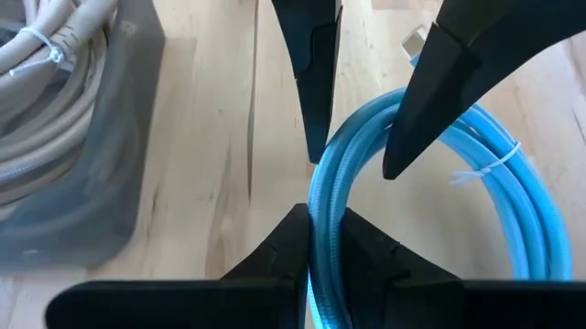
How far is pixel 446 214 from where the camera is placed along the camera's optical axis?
17.1 cm

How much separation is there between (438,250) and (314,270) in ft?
0.353

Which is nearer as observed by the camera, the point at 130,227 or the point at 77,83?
the point at 77,83

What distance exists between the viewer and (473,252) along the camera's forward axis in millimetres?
163

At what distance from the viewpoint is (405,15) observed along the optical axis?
225 millimetres

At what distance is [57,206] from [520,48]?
0.186 meters

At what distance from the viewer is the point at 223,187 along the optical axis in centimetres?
17.6

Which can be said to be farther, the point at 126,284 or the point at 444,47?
the point at 444,47

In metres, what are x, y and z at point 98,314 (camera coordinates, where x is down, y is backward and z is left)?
(0.018, -0.037, 0.025)

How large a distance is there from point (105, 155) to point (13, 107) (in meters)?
0.041

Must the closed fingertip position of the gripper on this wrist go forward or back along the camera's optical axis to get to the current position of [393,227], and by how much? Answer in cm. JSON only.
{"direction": "forward", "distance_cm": 5.9}

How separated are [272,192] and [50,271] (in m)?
0.128

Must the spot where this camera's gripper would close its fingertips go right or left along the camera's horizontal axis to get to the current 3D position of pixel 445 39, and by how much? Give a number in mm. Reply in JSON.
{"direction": "right", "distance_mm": 30}

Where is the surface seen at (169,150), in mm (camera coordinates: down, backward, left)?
(-11, -185, 79)

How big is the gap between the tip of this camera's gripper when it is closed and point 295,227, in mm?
26

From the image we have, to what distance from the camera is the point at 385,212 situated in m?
0.171

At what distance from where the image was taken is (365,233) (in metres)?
0.082

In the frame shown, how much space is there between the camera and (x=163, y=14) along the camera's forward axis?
0.227 meters

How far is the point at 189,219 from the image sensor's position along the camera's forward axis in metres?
0.170

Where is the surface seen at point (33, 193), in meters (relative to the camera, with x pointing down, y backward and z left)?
(0.012, -0.132, 0.118)

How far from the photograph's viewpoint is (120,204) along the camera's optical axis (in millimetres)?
163

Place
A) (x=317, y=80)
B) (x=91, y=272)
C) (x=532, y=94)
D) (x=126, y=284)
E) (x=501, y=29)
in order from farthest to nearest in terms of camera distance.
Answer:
(x=532, y=94) > (x=91, y=272) > (x=317, y=80) > (x=501, y=29) > (x=126, y=284)

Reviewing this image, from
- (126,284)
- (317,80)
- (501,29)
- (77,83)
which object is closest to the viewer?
(126,284)

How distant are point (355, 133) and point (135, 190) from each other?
0.136 meters

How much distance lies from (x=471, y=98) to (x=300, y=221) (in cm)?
6.0

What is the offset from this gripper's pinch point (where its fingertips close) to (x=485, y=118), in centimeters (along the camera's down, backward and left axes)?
(-3.9, -0.8, -6.6)

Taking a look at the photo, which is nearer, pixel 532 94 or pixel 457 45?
pixel 457 45
